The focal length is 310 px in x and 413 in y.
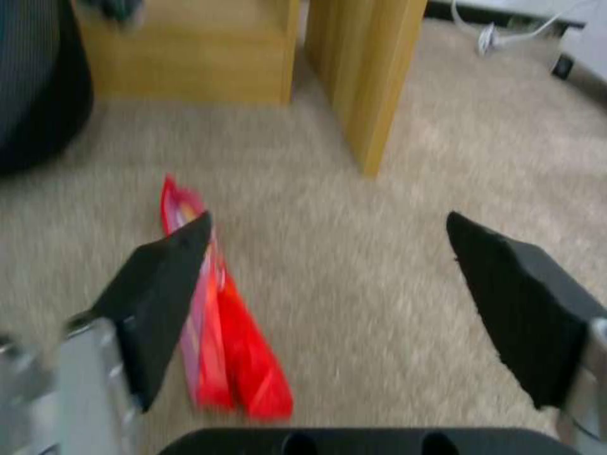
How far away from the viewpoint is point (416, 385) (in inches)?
11.55

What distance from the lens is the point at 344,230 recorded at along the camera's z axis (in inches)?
15.79

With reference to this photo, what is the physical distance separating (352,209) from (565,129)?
2.090ft

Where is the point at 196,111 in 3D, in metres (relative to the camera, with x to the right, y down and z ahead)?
(-0.182, -0.139, 0.505)

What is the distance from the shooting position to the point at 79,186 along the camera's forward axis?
0.37m

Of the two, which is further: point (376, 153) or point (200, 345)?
point (376, 153)

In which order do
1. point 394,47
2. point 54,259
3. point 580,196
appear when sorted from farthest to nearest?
1. point 580,196
2. point 394,47
3. point 54,259

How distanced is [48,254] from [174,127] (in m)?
0.22

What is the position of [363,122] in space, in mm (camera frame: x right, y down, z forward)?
(86, -116, 468)

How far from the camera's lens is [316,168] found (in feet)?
1.53

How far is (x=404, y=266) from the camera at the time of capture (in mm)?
381

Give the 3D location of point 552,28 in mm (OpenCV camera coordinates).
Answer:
(958, -571, 1191)

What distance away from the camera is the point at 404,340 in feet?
1.05

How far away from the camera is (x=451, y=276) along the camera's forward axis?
15.14 inches

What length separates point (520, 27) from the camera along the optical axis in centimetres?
116.2

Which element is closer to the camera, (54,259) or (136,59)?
(54,259)

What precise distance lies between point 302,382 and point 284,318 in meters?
0.05

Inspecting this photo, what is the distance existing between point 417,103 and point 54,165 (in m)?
0.64

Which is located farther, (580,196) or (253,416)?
(580,196)

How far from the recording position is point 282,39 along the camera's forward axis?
0.51m

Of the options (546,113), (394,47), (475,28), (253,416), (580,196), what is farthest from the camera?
(475,28)

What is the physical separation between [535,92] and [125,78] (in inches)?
38.63

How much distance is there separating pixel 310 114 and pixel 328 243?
24.2 centimetres
